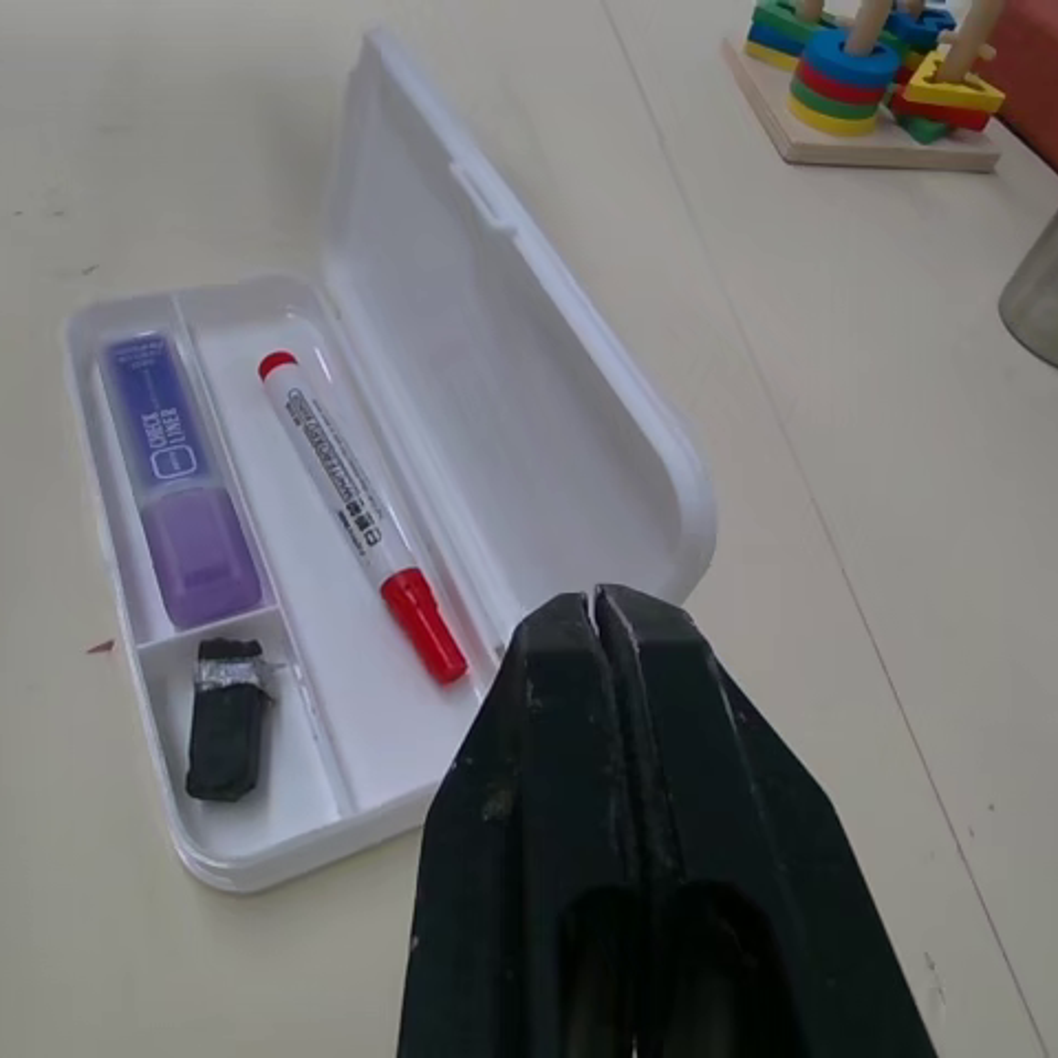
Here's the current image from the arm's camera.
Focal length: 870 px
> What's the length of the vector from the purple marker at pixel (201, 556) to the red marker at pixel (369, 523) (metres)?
Estimated: 0.05 m.
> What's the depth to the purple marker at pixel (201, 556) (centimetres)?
Around 25 cm.
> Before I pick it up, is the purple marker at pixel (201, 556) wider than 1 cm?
yes
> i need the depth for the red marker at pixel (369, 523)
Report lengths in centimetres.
27 cm from the camera.
